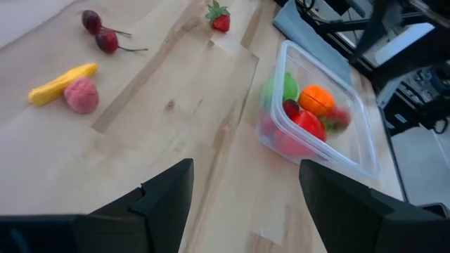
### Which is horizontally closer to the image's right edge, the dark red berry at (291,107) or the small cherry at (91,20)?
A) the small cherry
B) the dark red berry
B)

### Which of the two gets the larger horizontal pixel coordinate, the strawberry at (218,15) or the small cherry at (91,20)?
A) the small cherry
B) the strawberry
B)

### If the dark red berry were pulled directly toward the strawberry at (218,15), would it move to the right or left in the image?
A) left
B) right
A)

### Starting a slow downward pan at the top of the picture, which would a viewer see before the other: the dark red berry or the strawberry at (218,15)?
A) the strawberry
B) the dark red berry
A)

